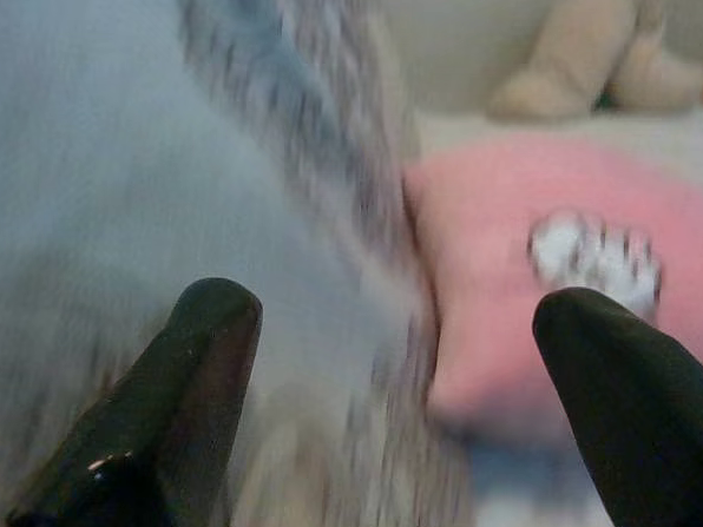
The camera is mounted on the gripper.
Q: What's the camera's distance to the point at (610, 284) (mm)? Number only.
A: 277
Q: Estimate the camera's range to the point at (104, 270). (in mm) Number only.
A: 94
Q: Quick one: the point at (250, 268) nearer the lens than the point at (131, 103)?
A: no
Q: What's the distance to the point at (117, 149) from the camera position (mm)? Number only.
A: 103
